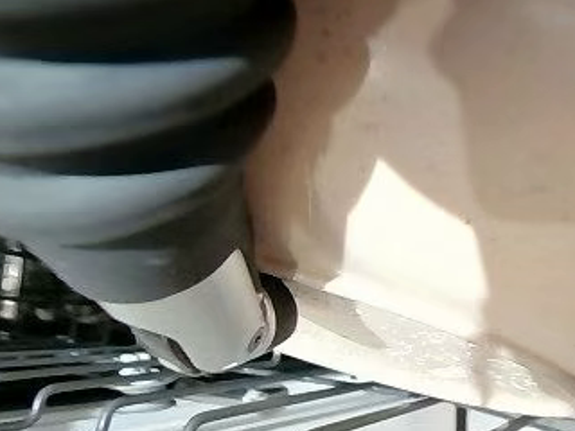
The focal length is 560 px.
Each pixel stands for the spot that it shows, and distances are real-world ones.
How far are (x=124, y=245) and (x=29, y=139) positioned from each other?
0.02 metres

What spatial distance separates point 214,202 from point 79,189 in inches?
0.62

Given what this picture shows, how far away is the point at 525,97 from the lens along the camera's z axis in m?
0.09

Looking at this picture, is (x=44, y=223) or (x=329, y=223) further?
(x=329, y=223)

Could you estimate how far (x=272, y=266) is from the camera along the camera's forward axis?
4.07 inches

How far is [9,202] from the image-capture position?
67 millimetres

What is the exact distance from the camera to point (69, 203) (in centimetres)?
6.5

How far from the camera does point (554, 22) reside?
0.286 feet

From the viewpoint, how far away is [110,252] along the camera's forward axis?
0.07m

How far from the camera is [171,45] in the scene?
5.9 centimetres

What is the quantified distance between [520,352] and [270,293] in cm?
4.4

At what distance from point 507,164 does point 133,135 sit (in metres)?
0.06

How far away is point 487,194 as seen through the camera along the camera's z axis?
0.09 metres

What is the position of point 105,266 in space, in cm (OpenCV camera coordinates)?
(-2.3, 0.7, 7.7)

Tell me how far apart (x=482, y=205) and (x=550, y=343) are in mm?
27

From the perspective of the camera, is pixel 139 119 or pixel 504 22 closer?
pixel 139 119

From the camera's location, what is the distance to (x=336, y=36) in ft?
0.30

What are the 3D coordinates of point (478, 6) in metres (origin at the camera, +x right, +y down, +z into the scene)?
(0.030, -0.032, 0.090)

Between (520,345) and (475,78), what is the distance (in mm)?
43

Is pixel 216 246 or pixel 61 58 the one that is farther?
pixel 216 246

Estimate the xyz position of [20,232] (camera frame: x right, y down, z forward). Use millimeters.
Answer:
(-30, 2, 70)
